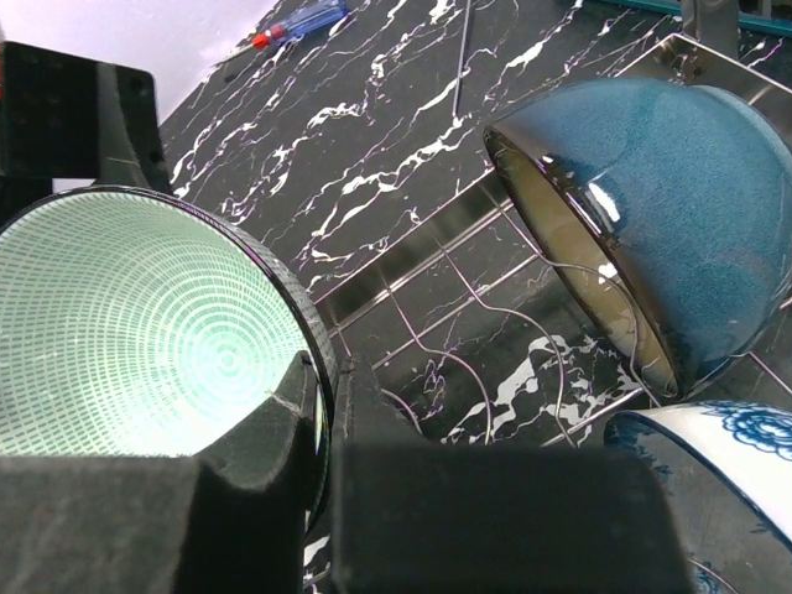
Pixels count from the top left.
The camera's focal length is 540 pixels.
**Question:** how much further forward from the gripper tips to the blue-patterned bowl at x=650, y=173
**Answer:** 3.9 centimeters

**Question:** Measure the sideways offset of the blue-patterned bowl at x=650, y=173 from the jaws.
**Answer:** Right by 8.9 centimeters

